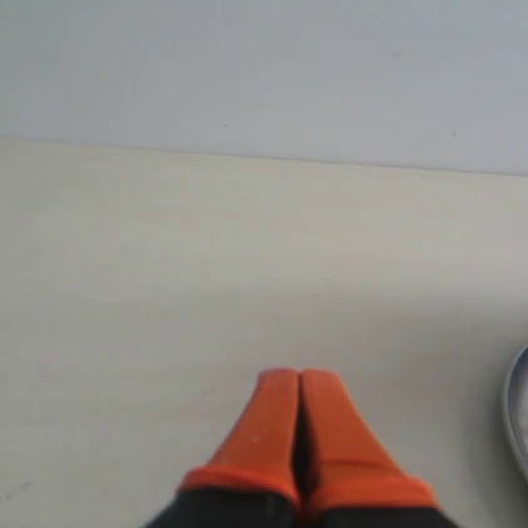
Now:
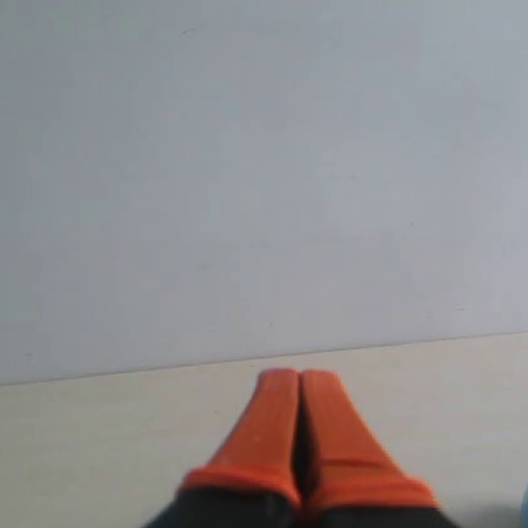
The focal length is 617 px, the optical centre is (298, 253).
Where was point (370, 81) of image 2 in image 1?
out of view
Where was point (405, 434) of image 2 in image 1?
out of view
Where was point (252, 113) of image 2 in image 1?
out of view
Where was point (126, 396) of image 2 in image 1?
[306, 174]
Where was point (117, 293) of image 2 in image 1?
[311, 67]
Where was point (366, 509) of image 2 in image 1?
on the gripper
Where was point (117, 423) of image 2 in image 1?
[298, 190]
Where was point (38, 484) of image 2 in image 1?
[230, 217]
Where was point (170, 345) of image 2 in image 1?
[351, 135]
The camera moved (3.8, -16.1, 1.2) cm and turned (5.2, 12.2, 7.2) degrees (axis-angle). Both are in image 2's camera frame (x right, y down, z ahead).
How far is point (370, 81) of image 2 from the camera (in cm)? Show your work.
Match in image 1: out of view, so can't triangulate
Estimated depth ≈ 57.5 cm
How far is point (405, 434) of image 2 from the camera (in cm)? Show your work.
Match in image 1: out of view, so can't triangulate
Estimated depth ≈ 61.6 cm
